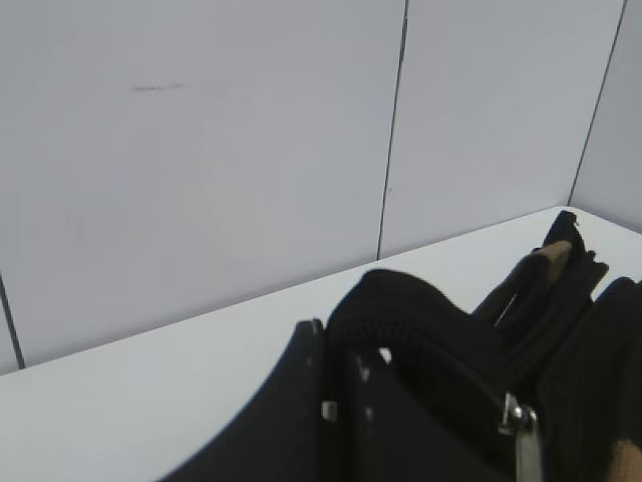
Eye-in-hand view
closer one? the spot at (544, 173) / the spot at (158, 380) spot at (158, 380)
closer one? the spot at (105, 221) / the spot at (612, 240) spot at (105, 221)
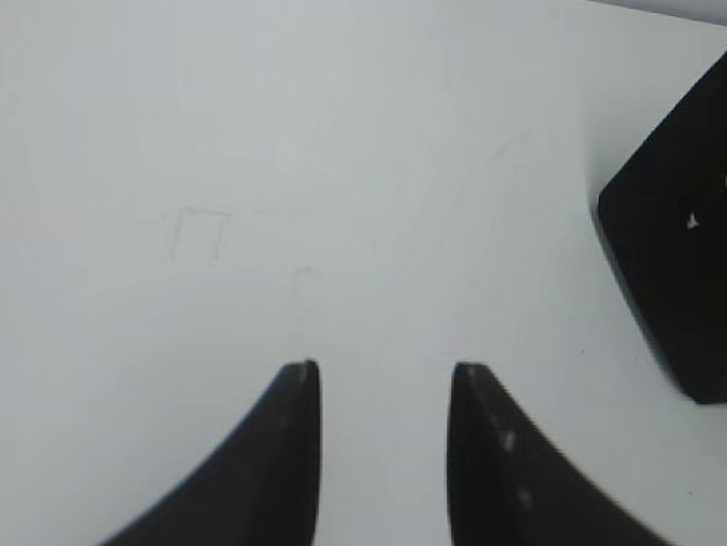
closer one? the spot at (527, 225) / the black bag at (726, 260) black bag at (726, 260)
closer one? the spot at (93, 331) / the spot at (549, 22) spot at (93, 331)
